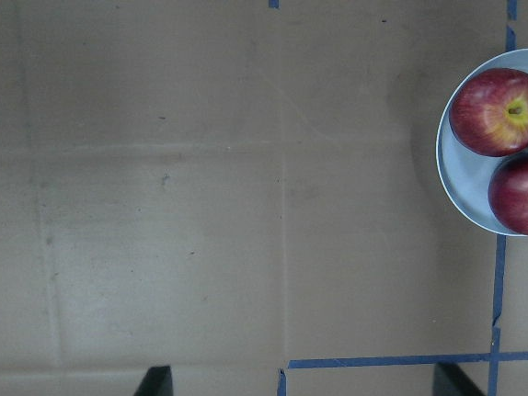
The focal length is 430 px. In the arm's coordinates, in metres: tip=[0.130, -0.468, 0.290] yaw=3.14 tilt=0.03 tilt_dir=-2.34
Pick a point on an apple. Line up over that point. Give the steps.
Apple: at (499, 109)
Spot straight below the gripper: (276, 253)
Offset right in the image ≈ 0.194 m
Offset up in the image ≈ 0.132 m
Image right, in the arm's axes = (cos(yaw), sin(yaw)) = (cos(3.14), sin(3.14)) = (-1.000, 0.002)
Image up, in the arm's axes = (-sin(yaw), cos(yaw)) = (-0.002, -1.000)
Move = offset right × image right + offset up × image up = 0.194 × (-1.000, 0.002) + 0.132 × (-0.002, -1.000) = (-0.194, -0.132) m
Goal = tip + move = (0.130, -0.468) + (-0.194, -0.132) = (-0.064, -0.600) m
Length of the move = √((-0.194)² + (-0.132)²) = 0.235 m
Already lined up (within 0.02 m)? 0.235 ≥ 0.02, so no
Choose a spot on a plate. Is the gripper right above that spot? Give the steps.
Plate: at (465, 172)
Spot straight below the gripper: (276, 253)
Offset right in the image ≈ 0.199 m
Offset up in the image ≈ 0.081 m
Image right, in the arm's axes = (cos(yaw), sin(yaw)) = (cos(3.14), sin(3.14)) = (-1.000, 0.002)
Image up, in the arm's axes = (-sin(yaw), cos(yaw)) = (-0.002, -1.000)
Move = offset right × image right + offset up × image up = 0.199 × (-1.000, 0.002) + 0.081 × (-0.002, -1.000) = (-0.199, -0.081) m
Goal = tip + move = (0.130, -0.468) + (-0.199, -0.081) = (-0.069, -0.549) m
Length of the move = √((-0.199)² + (-0.081)²) = 0.215 m
Lined up (within 0.02 m)? 0.215 ≥ 0.02, so no
